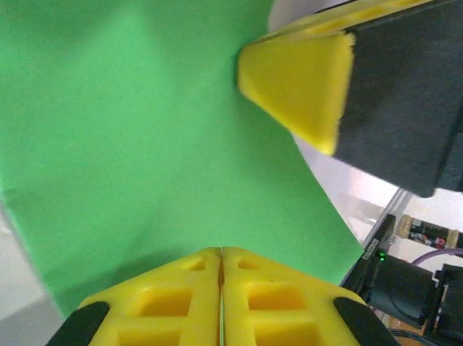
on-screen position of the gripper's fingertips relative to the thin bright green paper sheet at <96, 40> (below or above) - below
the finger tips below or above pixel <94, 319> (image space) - above
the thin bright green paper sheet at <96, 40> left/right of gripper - left
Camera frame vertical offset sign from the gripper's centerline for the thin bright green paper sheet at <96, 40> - up
